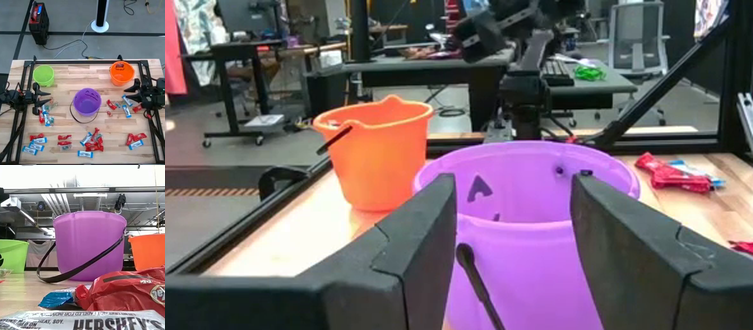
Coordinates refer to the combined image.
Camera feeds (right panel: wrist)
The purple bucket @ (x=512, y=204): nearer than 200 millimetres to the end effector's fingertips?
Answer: No.
